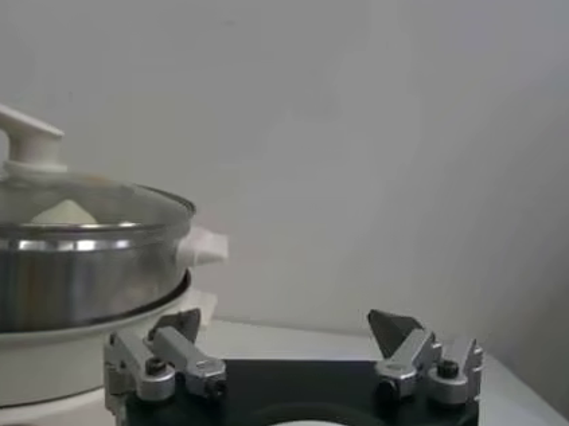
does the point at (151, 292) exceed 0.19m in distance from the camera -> Yes.
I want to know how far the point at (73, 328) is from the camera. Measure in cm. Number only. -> 29.7
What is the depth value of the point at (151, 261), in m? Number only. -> 0.343
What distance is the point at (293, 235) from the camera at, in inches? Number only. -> 28.3
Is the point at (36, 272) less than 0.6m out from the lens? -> Yes.
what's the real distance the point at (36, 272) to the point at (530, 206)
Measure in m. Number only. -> 0.738
